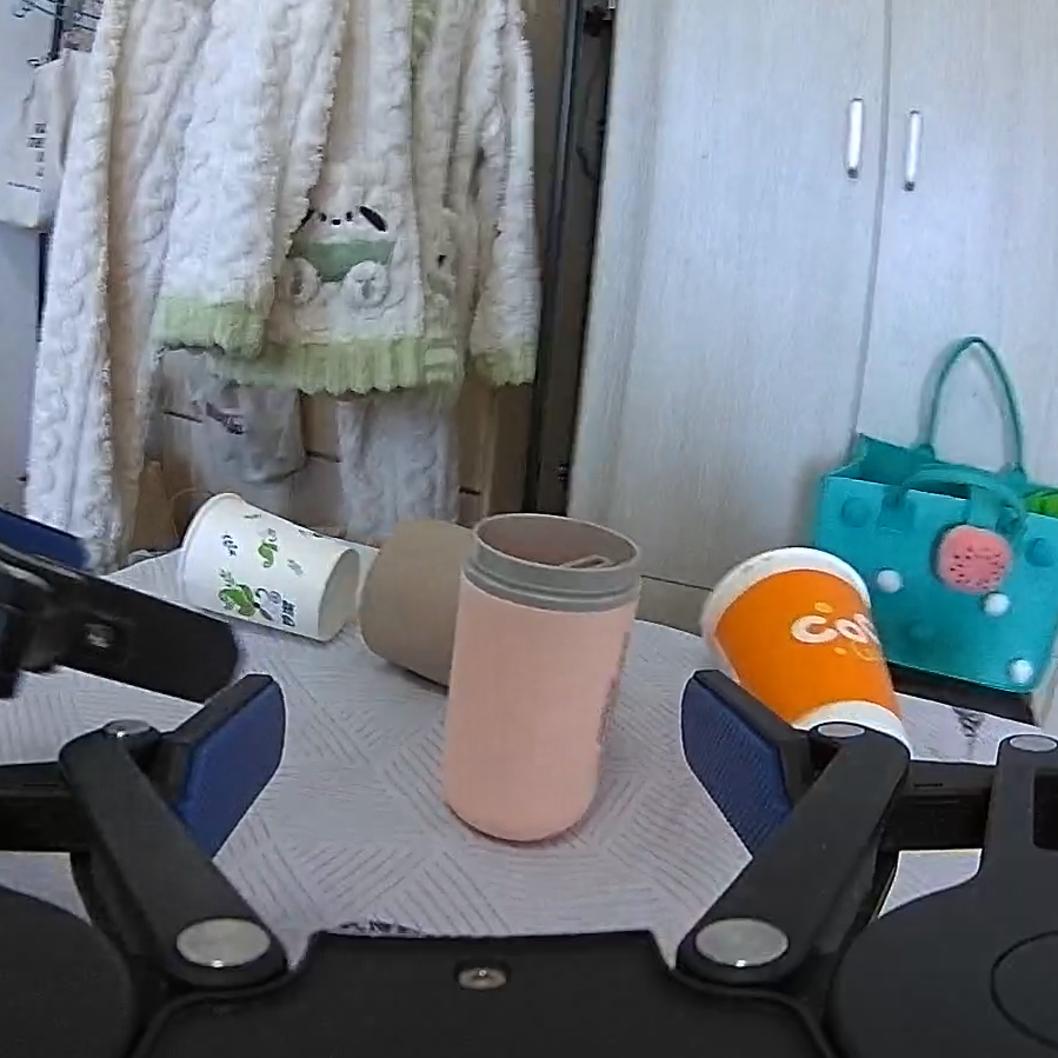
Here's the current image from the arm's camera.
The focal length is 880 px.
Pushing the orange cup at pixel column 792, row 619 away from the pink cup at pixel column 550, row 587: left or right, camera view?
Right

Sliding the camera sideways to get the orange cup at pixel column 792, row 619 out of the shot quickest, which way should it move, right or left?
Left

